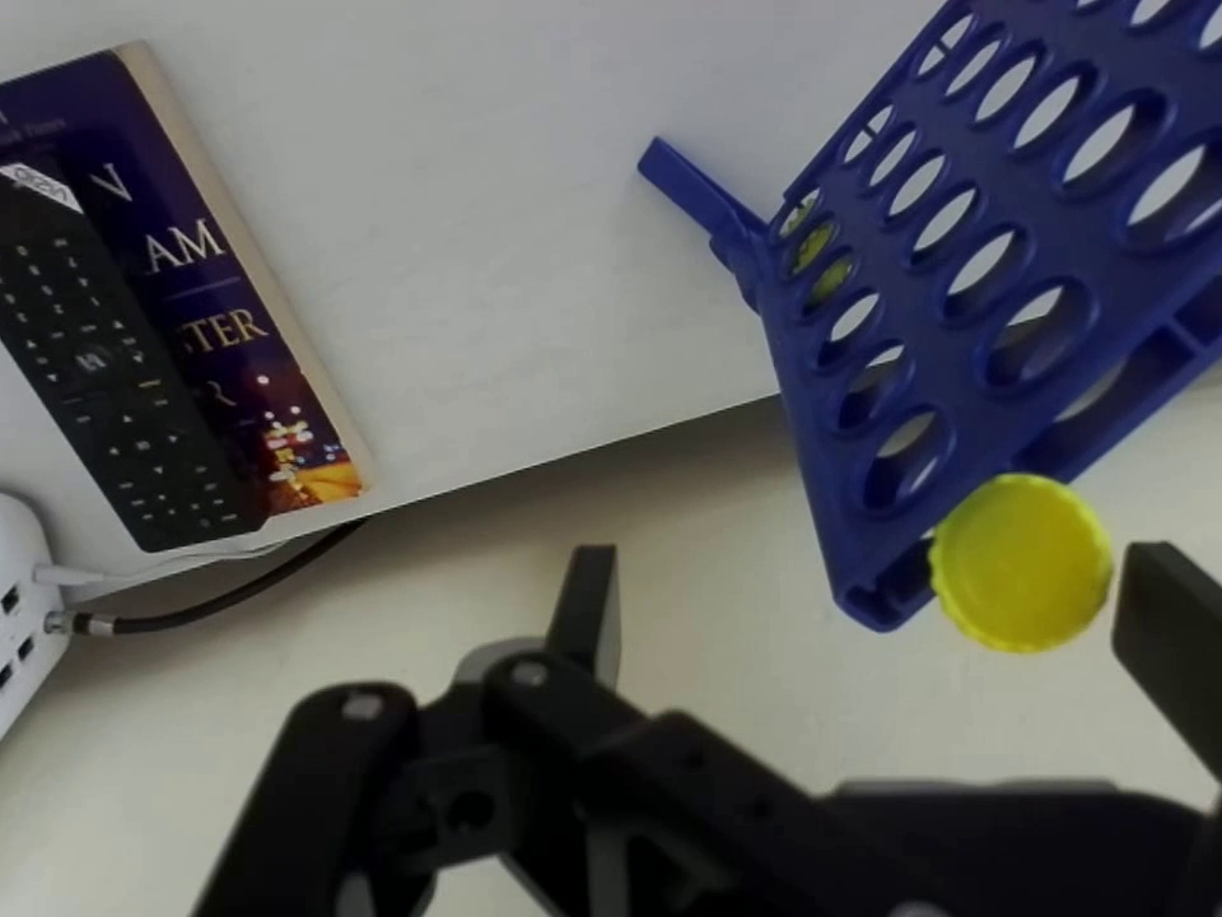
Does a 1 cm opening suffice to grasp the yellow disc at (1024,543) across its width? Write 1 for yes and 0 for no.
0
